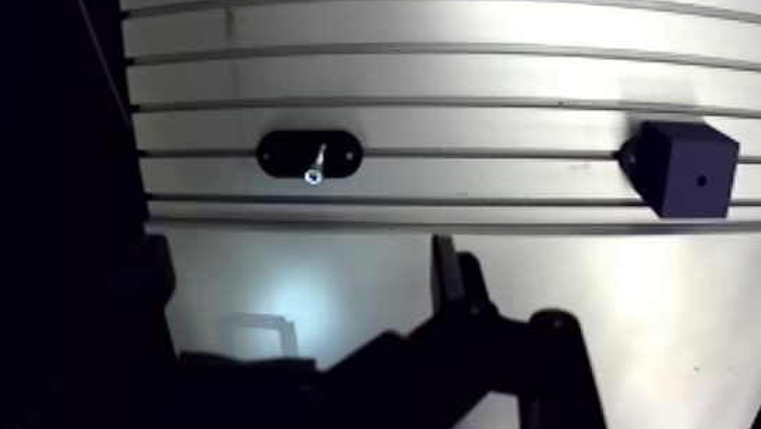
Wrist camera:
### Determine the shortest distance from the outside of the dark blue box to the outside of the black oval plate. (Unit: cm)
25

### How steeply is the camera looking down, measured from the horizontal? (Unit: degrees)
67

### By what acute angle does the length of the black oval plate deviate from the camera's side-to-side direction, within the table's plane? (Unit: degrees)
0

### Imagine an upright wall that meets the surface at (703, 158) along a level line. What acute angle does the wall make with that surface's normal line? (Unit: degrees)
1

